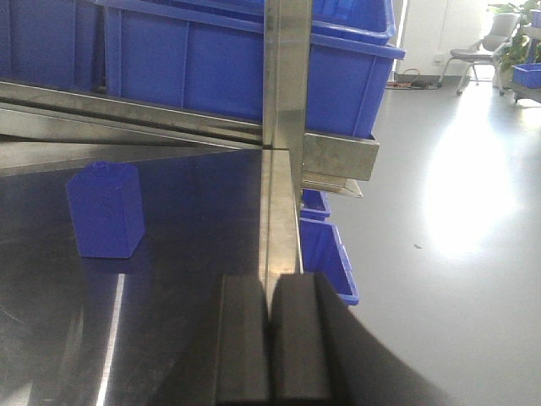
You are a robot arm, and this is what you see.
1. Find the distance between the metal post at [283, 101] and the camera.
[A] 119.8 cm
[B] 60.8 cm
B
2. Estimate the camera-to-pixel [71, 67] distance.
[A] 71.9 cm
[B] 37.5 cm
A
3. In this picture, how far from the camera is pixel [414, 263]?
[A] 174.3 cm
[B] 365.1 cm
A
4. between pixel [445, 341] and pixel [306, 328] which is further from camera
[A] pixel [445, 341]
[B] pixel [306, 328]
A
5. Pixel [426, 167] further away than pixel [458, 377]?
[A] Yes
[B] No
A
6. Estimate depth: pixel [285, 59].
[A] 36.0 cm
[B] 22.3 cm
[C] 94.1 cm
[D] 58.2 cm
D
